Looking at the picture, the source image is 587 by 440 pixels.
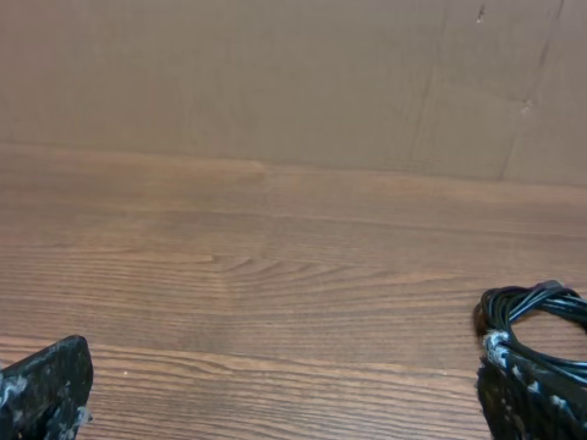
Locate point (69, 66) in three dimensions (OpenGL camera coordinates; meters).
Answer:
(-0.325, 0.222, -0.569)

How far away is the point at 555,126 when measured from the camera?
1.913ft

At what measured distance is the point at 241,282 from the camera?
14.74 inches

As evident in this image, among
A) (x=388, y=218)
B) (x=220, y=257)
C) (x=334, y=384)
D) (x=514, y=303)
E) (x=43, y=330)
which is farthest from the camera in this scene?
(x=388, y=218)

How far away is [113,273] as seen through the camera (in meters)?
0.373

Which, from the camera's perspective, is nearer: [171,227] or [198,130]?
[171,227]

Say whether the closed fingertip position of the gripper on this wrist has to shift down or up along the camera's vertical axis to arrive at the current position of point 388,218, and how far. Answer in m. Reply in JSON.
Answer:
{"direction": "up", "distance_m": 0.036}

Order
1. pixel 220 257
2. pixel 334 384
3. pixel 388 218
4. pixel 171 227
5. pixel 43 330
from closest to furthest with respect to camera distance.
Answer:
1. pixel 334 384
2. pixel 43 330
3. pixel 220 257
4. pixel 171 227
5. pixel 388 218

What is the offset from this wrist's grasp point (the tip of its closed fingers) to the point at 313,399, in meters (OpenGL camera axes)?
(0.015, -0.090, -0.179)

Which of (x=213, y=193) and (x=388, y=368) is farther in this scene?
(x=213, y=193)

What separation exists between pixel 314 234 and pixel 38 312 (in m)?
0.276

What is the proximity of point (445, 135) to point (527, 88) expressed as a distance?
12.4cm

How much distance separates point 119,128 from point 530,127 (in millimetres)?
620

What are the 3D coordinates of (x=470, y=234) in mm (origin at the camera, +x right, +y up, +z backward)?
(212, -17, -477)

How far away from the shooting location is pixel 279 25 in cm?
53.1

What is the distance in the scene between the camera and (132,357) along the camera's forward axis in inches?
11.58

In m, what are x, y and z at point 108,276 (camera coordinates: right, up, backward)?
(-0.173, -0.053, -0.369)

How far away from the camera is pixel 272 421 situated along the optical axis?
0.849 ft

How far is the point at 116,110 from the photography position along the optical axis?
59.7 cm

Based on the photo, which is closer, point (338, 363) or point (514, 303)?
point (338, 363)

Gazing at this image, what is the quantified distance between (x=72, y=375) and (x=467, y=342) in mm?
316

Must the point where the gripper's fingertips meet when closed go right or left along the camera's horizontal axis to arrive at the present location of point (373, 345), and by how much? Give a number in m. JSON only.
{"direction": "right", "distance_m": 0.066}

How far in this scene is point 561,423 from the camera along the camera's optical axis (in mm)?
68

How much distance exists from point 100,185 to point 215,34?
0.839ft

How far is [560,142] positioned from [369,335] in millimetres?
481

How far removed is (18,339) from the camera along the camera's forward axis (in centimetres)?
30.1

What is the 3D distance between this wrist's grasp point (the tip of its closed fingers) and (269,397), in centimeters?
19.9
